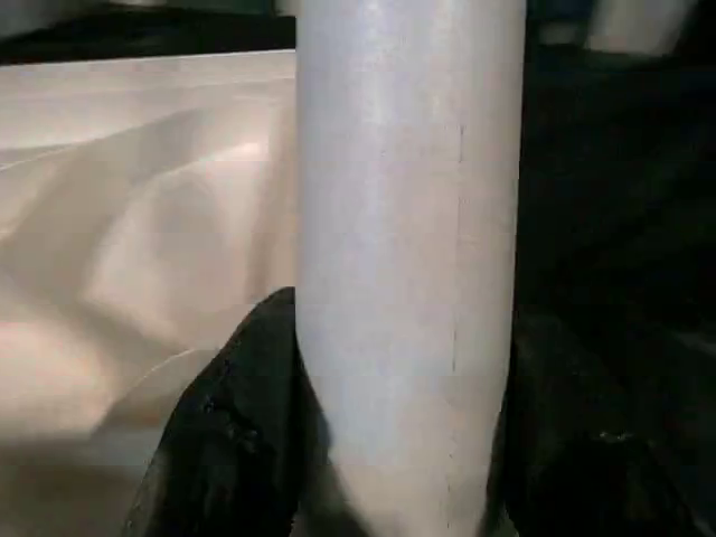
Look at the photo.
- depth of the tube @ [410, 246]: 2.7 in
